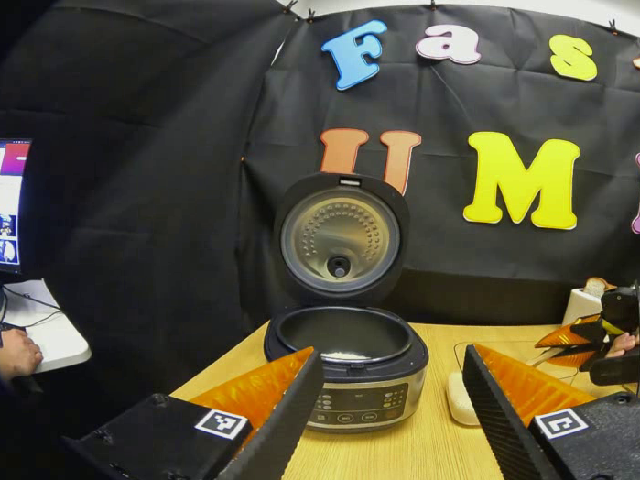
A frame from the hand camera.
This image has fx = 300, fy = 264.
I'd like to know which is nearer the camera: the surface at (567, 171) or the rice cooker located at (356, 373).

the rice cooker located at (356, 373)

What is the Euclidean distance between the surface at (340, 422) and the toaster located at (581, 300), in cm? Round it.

66 centimetres

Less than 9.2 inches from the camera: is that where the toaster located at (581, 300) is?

no

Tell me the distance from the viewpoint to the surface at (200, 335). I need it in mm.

877 millimetres

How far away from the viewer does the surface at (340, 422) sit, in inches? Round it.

11 inches

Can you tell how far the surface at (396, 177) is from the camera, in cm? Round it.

77 centimetres

